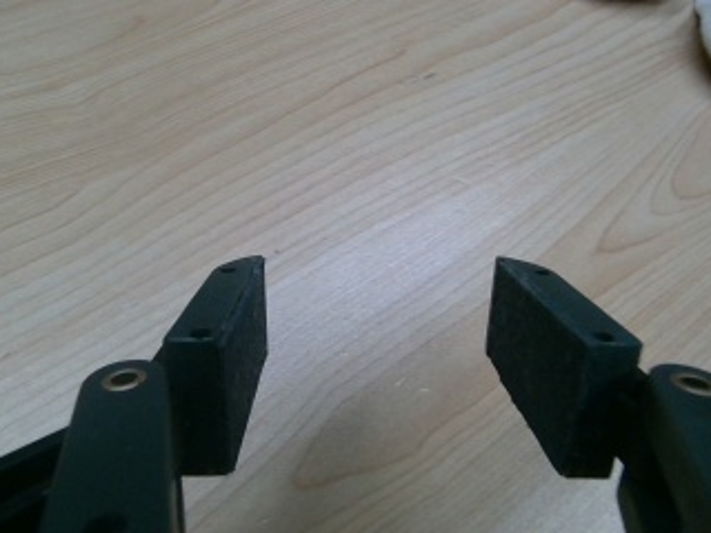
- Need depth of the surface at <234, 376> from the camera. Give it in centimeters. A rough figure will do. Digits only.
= 8
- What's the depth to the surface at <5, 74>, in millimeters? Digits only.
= 204
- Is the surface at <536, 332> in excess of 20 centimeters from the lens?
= no
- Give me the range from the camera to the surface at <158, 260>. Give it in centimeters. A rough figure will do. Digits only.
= 16
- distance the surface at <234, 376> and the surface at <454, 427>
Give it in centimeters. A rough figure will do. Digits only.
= 8
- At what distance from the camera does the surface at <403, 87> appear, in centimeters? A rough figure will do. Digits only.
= 22
